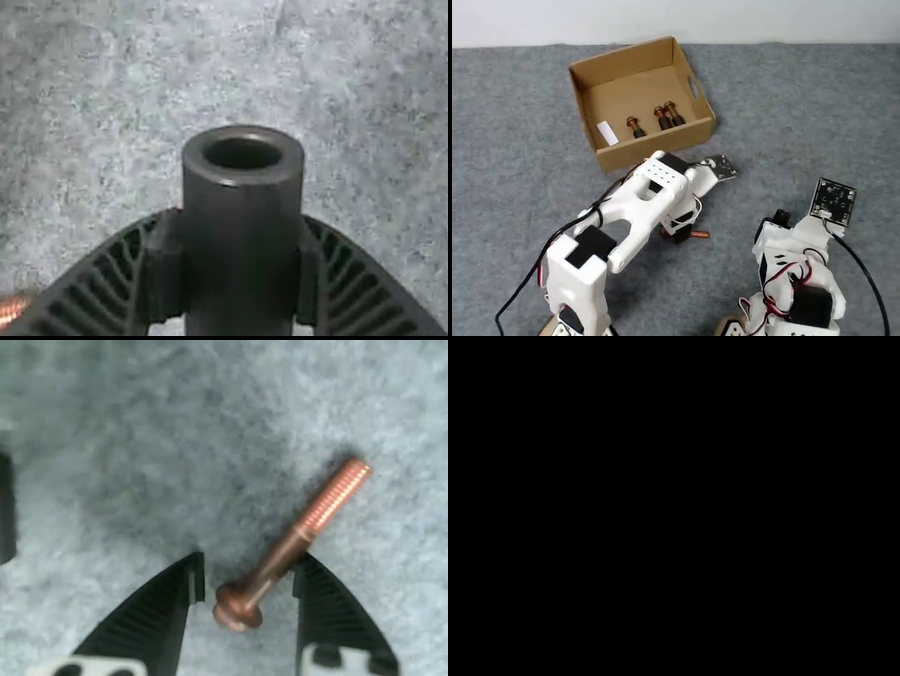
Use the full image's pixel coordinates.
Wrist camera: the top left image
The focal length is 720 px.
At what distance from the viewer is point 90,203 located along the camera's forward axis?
9.11 inches

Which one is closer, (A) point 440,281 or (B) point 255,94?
(A) point 440,281

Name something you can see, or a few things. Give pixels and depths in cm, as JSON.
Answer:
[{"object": "black sleeve", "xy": [242, 242], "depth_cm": 11.4}]

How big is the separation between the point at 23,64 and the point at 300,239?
154 millimetres

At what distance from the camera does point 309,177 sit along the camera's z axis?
0.218 m

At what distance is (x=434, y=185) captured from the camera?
0.209 metres

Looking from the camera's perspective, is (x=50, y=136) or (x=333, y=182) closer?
(x=333, y=182)

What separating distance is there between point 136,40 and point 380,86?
8.2 cm

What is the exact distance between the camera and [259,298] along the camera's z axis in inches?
4.72

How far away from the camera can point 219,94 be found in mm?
229

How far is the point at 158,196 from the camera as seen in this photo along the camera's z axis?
22.7cm

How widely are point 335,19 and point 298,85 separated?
2.5 centimetres

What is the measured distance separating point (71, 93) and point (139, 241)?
12.8cm

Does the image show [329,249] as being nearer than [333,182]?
Yes

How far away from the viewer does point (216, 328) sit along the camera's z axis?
0.407 ft

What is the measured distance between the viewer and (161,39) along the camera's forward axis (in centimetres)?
23.7

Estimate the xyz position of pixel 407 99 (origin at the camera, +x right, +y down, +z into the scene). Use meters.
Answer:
(0.056, -0.021, 0.216)

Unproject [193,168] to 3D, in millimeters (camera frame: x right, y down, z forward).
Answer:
(-5, 0, 114)
